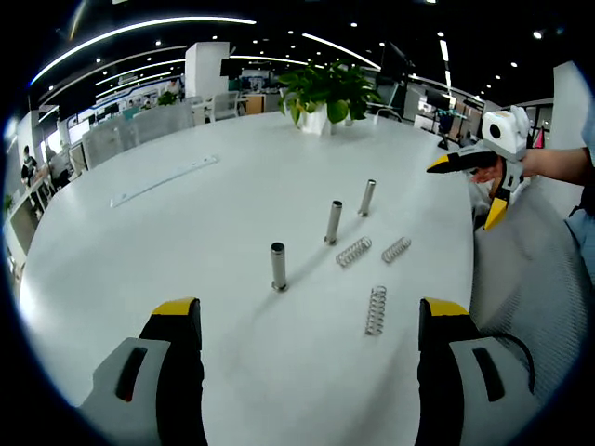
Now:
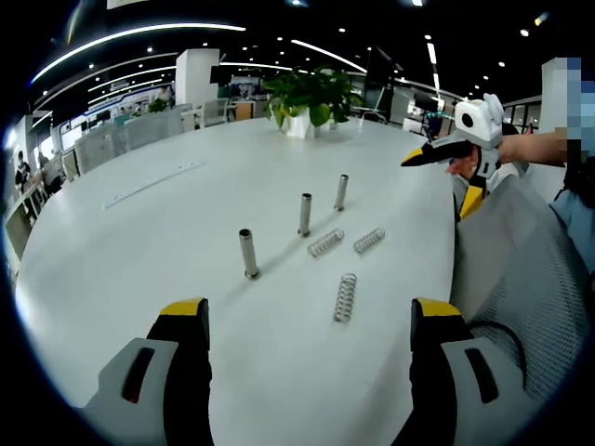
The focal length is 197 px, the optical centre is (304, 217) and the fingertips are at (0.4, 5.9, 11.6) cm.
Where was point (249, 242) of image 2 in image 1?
[281, 256]
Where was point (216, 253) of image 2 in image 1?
[239, 261]
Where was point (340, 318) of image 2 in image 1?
[372, 332]
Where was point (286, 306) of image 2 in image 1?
[318, 320]
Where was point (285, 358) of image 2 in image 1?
[319, 373]
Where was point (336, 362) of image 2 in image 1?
[368, 376]
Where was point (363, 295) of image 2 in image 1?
[393, 307]
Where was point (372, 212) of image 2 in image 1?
[395, 218]
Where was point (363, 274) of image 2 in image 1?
[392, 286]
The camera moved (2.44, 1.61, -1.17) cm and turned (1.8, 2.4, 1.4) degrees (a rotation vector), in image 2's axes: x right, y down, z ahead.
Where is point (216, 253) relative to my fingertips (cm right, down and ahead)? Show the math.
Same point in image 1: (239, 261)
Lens distortion: small
With the camera's turn undone = (239, 261) rotated by (-1.8, -2.4, -1.4) degrees = (230, 270)
Shift in y = 270 − 253 = 17 px
Pixels from centre = 270 − 217 = 53 px
Depth = (focal length × move down − pixels from centre × move ahead) ÷ shift = (197 × 1.61 − 53 × (-1.17)) ÷ 17 = (317.17 − (-62.01)) ÷ 17 = 379.18 ÷ 17 = 22.3 cm
Right of the camera ≈ -10.9 cm
Down from the camera ≈ 4.4 cm
From the fingertips = (right, down, depth) − fingertips = (-10.9, 4.4, 22.3) − (0.4, 5.9, 11.6) = (-11.3, -1.5, 10.7) cm
If I closed now, would that point be between the fingertips? no
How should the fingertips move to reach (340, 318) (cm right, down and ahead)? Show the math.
Same point in image 1: (372, 332)
Lens distortion: too large to triangulate
Estimated depth ≈ 16.3 cm
Right of the camera ≈ 3.3 cm
Down from the camera ≈ 9.3 cm
From the fingertips = (right, down, depth) − fingertips = (3.3, 9.3, 16.3) − (0.4, 5.9, 11.6) = (2.9, 3.4, 4.7) cm
If I closed now, would that point be between the fingertips? no
